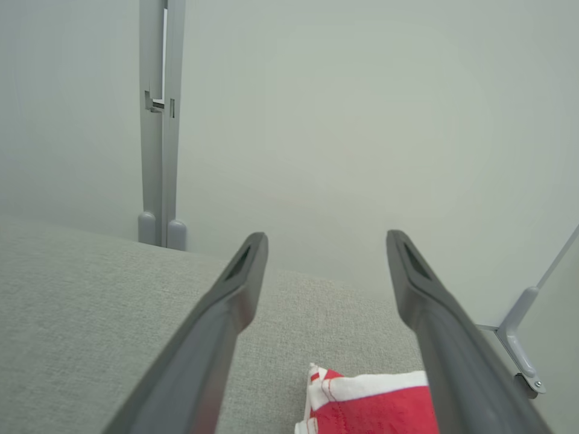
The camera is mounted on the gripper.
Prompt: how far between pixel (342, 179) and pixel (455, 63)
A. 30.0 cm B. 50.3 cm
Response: A

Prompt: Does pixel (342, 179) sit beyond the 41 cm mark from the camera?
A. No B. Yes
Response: B

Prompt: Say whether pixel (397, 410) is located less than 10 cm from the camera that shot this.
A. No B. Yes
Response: A

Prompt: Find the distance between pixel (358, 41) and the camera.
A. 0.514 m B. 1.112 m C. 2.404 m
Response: A

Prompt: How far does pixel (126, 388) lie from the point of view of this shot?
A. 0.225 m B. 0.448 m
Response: A

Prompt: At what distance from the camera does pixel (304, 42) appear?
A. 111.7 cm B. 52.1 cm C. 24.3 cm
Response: B

